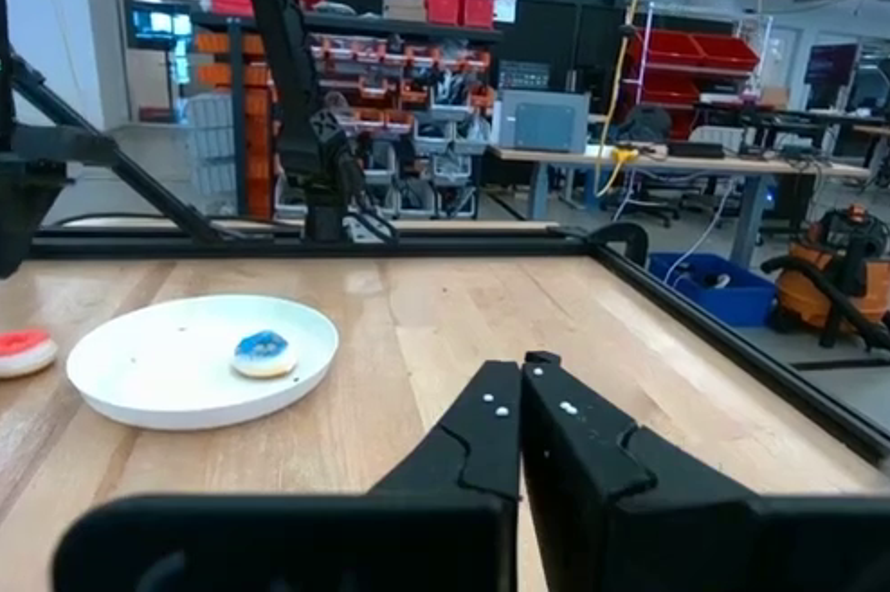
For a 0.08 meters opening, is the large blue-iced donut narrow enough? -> Yep
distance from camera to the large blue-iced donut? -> 0.443 meters
